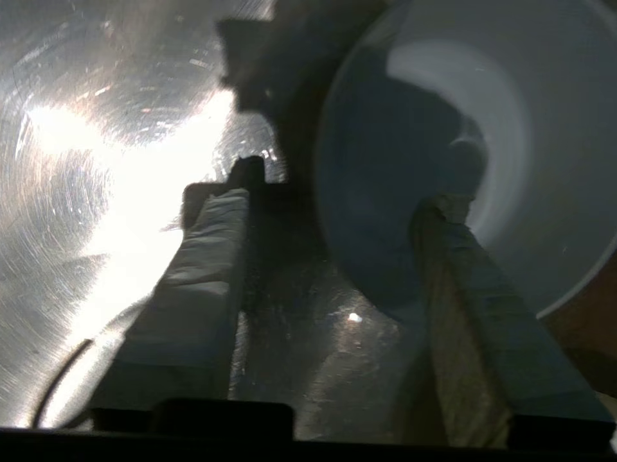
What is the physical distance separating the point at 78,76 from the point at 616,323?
27.7 cm

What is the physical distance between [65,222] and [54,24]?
0.076 meters

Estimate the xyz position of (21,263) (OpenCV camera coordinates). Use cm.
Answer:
(-11.8, 1.3, 16.4)

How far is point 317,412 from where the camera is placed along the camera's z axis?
0.204m

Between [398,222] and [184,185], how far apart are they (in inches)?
3.72

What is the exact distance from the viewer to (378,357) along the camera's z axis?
208 millimetres

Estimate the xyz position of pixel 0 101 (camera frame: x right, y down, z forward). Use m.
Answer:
(-0.117, -0.049, 0.151)

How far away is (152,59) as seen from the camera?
161 mm

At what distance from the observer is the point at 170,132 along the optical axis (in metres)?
0.169

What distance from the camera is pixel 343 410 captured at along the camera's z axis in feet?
0.679

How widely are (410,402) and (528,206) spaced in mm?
112

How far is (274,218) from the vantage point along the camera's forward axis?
0.600ft

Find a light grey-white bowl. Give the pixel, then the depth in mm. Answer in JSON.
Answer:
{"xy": [522, 128], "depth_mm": 181}

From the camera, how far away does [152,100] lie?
6.50 inches

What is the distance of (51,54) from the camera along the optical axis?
0.499 ft
